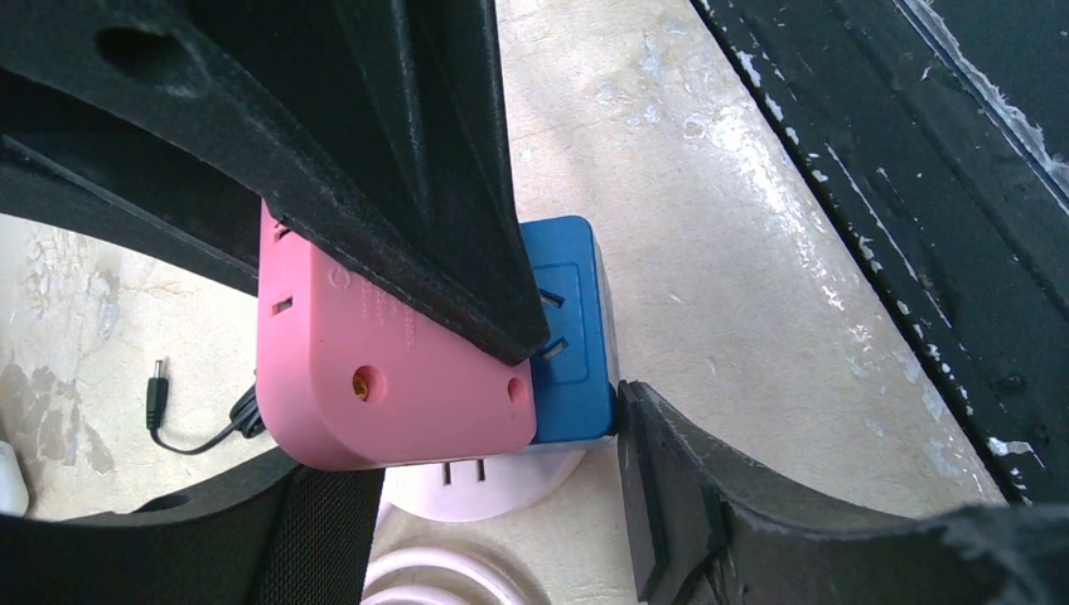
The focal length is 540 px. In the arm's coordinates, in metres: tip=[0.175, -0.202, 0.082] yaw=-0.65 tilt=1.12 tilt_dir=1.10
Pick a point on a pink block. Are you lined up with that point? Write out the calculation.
Pink block: at (443, 403)
Going straight down, the gripper lands at: (513, 395)
Error right in the image ≈ 0.009 m (measured in the arm's xy plane; from this camera angle, the point appears left of the landing spot)
Error up in the image ≈ -0.006 m
Image right, in the arm's axes = (cos(yaw), sin(yaw)) = (cos(-0.65), sin(-0.65)) = (0.796, -0.605)
Image up, in the arm's axes = (-sin(yaw), cos(yaw)) = (0.605, 0.796)
Move = error right × image right + error up × image up = 0.009 × (0.796, -0.605) + (-0.006) × (0.605, 0.796) = (0.004, -0.010) m
New position = tip + move = (0.175, -0.202) + (0.004, -0.010) = (0.179, -0.212) m
Distance to move = √(0.004² + (-0.010)²) = 0.011 m
Lined up (within 0.02 m)? 0.011 < 0.02, so yes
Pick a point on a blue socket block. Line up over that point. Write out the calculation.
Blue socket block: at (572, 364)
Going straight down, the gripper lands at: (513, 395)
Error right in the image ≈ 0.021 m
Error up in the image ≈ 0.006 m
Image right, in the arm's axes = (cos(yaw), sin(yaw)) = (cos(-0.65), sin(-0.65)) = (0.796, -0.605)
Image up, in the arm's axes = (-sin(yaw), cos(yaw)) = (0.605, 0.796)
Move = error right × image right + error up × image up = 0.021 × (0.796, -0.605) + 0.006 × (0.605, 0.796) = (0.020, -0.008) m
New position = tip + move = (0.175, -0.202) + (0.020, -0.008) = (0.195, -0.210) m
Distance to move = √(0.020² + (-0.008)²) = 0.022 m
Lined up to begin with (within 0.02 m)? 0.022 ≥ 0.02, so no
